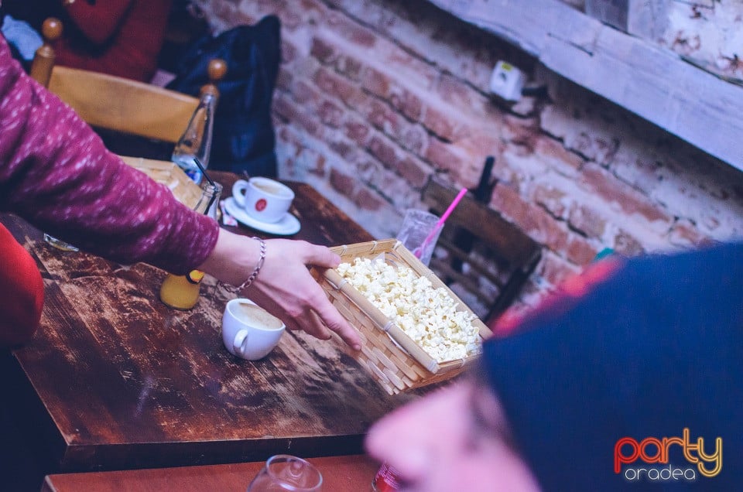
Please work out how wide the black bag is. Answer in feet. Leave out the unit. 1.1
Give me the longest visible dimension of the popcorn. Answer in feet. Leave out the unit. 0.7
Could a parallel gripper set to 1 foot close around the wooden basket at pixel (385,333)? yes
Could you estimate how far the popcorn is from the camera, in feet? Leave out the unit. 4.4
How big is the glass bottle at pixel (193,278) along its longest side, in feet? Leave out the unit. 0.6
